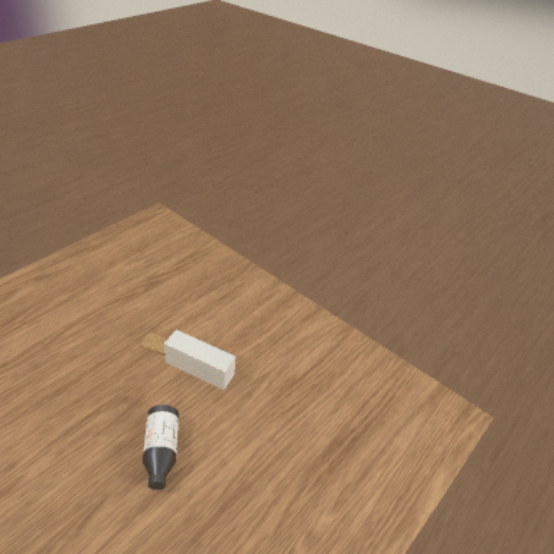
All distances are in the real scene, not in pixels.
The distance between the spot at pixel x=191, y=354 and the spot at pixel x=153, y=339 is 13.6 cm.
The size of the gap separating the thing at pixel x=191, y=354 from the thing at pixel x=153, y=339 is 1.2 cm.
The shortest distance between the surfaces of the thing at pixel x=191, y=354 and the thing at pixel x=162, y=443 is 10.8 cm.
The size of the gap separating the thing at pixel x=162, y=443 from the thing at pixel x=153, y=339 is 16.4 cm.
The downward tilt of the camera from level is 41°.
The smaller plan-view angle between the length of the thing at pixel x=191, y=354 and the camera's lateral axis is 25°.
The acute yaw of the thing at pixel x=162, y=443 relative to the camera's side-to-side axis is 85°.
